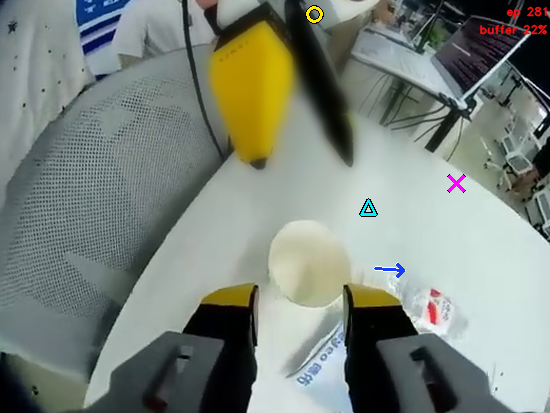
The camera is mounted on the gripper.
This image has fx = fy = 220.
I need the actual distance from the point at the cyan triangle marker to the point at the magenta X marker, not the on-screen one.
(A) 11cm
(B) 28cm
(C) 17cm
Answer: (B) 28cm
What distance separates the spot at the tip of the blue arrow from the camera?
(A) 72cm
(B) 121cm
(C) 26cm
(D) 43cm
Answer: (C) 26cm
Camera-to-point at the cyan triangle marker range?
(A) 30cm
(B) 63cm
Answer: (A) 30cm
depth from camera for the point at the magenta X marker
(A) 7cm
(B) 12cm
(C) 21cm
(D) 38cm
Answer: (D) 38cm
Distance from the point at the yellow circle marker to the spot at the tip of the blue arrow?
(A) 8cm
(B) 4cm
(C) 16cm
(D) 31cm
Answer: (D) 31cm
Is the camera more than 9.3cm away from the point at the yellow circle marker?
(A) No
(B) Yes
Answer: (B) Yes
